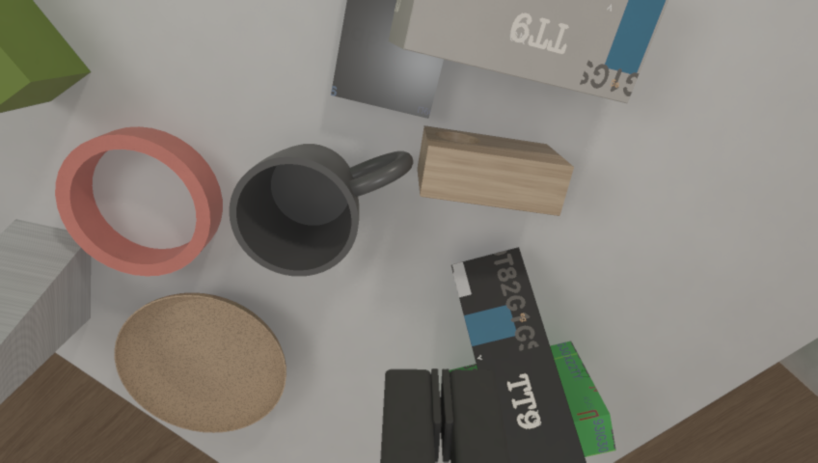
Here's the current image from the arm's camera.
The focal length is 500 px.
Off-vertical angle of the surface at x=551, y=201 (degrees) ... 90
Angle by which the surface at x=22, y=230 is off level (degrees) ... 71
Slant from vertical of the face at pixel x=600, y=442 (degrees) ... 90
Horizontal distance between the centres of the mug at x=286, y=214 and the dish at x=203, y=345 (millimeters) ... 153
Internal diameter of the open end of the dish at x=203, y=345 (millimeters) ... 118
